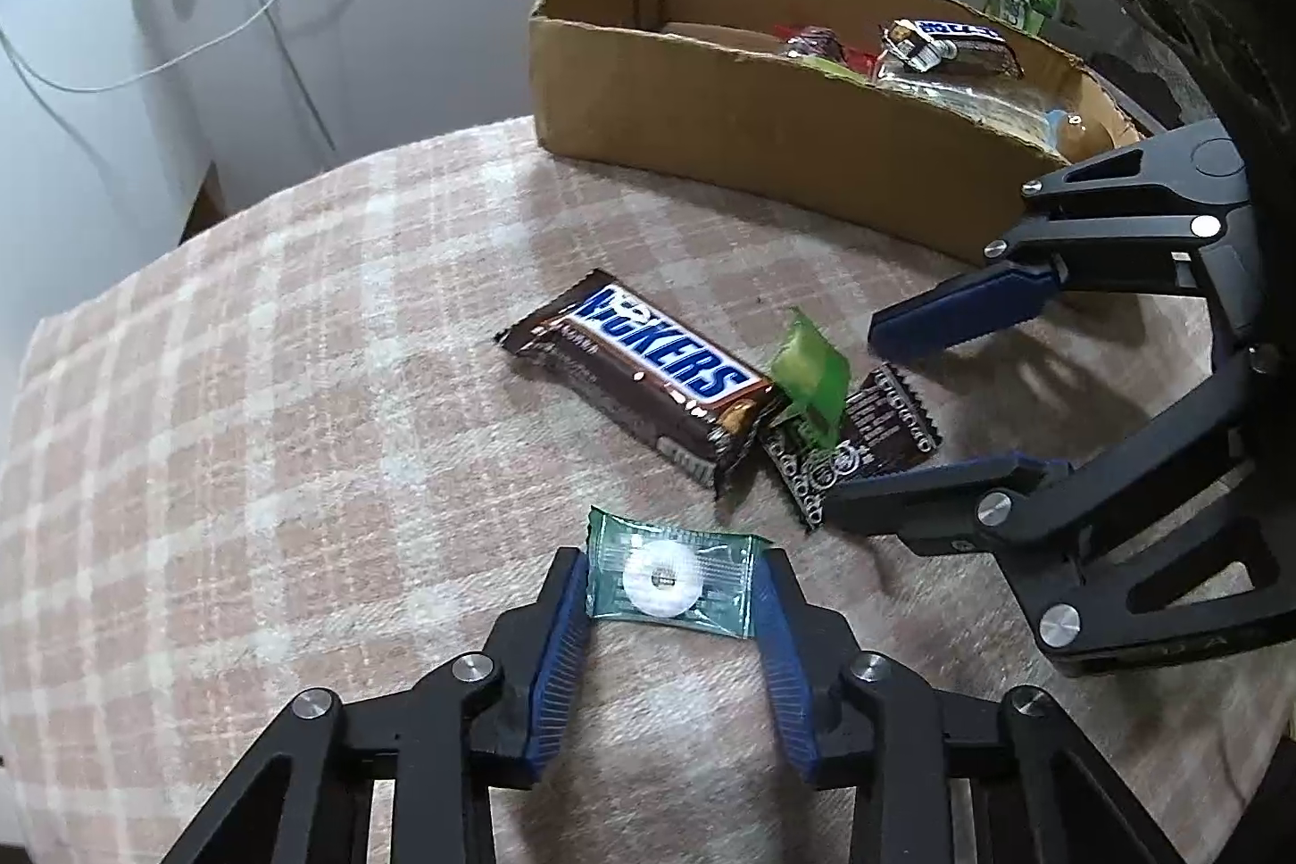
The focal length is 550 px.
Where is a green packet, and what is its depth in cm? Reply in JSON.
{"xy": [649, 572], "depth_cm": 12.2}
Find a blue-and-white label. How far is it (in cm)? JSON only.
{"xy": [664, 347], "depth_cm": 13.3}
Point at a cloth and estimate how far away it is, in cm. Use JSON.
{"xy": [282, 463], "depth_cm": 13.1}
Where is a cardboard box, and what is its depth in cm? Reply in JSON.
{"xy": [693, 97], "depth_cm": 15.4}
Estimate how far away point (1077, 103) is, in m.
0.206
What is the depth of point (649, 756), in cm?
10.5
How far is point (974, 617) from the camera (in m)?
0.124
